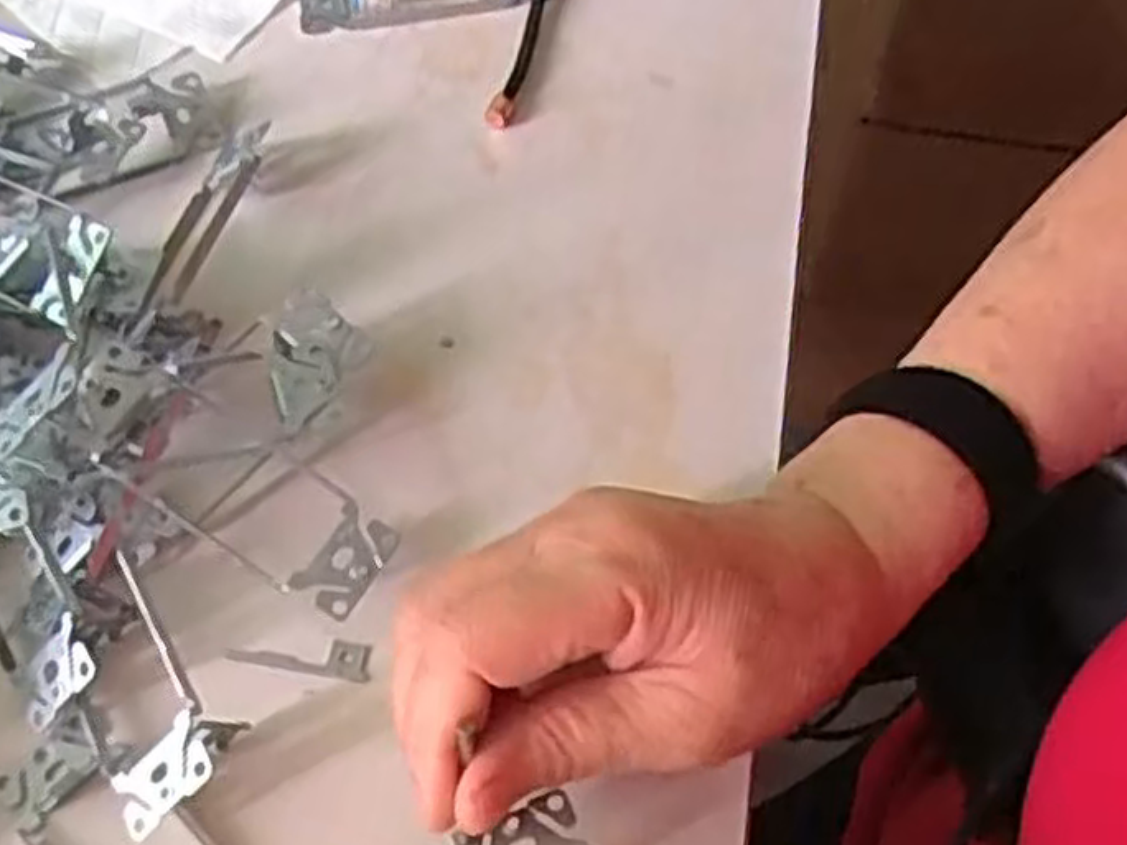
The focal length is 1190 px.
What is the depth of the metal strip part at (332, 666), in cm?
35.8
